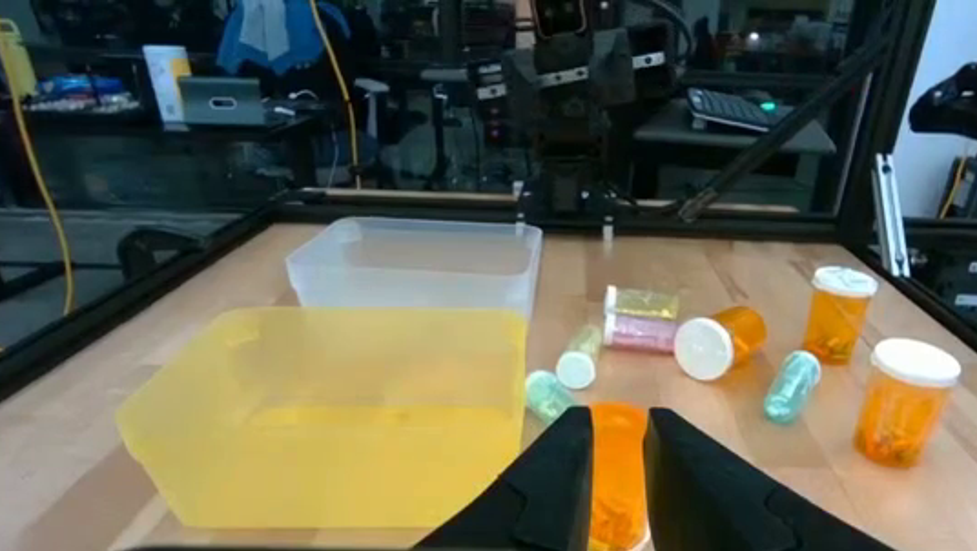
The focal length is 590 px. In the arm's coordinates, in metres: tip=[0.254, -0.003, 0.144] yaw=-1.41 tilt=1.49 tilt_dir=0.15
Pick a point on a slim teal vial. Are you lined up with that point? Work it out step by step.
Slim teal vial: at (801, 373)
Where the gripper would land if lowered vertically: below the image
Gap right in the image ~ 0.167 m
Gap up in the image ~ 0.283 m
Image right, in the arm's axes = (cos(yaw), sin(yaw)) = (cos(-1.41), sin(-1.41)) = (0.160, -0.987)
Image up, in the arm's axes = (-sin(yaw), cos(yaw)) = (0.987, 0.160)
Move = gap right * image right + gap up * image up = 0.167 * (0.160, -0.987) + 0.283 * (0.987, 0.160) = (0.306, -0.120) m
Target = tip + move = (0.254, -0.003) + (0.306, -0.120) = (0.560, -0.123) m
Length of the move = sqrt(0.306**2 + (-0.120)**2) = 0.329 m
Lined up (within 0.02 m)? 0.329 >= 0.02, so no
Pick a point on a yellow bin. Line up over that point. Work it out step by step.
Yellow bin: at (396, 446)
Where the gripper would land if lowered vertically: below the image
Gap right in the image ~ -0.083 m
Gap up in the image ~ 0.134 m
Image right, in the arm's axes = (cos(yaw), sin(yaw)) = (cos(-1.41), sin(-1.41)) = (0.160, -0.987)
Image up, in the arm's axes = (-sin(yaw), cos(yaw)) = (0.987, 0.160)
Move = gap right * image right + gap up * image up = -0.083 * (0.160, -0.987) + 0.134 * (0.987, 0.160) = (0.119, 0.103) m
Target = tip + move = (0.254, -0.003) + (0.119, 0.103) = (0.373, 0.100) m
Length of the move = sqrt(0.119**2 + 0.103**2) = 0.157 m
Lined up already (within 0.02 m)? 0.157 >= 0.02, so no
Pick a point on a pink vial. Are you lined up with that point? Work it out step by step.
Pink vial: at (638, 334)
Where the gripper would land if lowered vertically: below the image
Gap right in the image ~ 0.058 m
Gap up in the image ~ 0.348 m
Image right, in the arm's axes = (cos(yaw), sin(yaw)) = (cos(-1.41), sin(-1.41)) = (0.160, -0.987)
Image up, in the arm's axes = (-sin(yaw), cos(yaw)) = (0.987, 0.160)
Move = gap right * image right + gap up * image up = 0.058 * (0.160, -0.987) + 0.348 * (0.987, 0.160) = (0.353, -0.002) m
Target = tip + move = (0.254, -0.003) + (0.353, -0.002) = (0.607, -0.005) m
Length of the move = sqrt(0.353**2 + (-0.002)**2) = 0.353 m
Lined up (within 0.02 m)? 0.353 >= 0.02, so no
